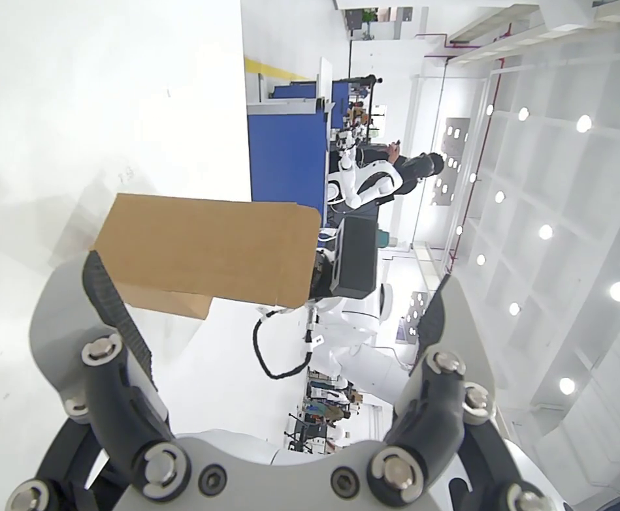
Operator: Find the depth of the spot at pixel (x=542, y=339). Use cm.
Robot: about 616.8 cm
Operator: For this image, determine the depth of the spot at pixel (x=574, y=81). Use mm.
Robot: about 5773 mm
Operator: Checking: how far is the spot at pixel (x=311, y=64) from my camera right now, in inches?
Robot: about 181.9 in
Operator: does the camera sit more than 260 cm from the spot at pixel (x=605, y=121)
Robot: yes
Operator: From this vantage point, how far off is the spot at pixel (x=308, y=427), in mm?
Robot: about 5910 mm
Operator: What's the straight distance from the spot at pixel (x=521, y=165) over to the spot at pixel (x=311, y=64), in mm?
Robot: about 4995 mm
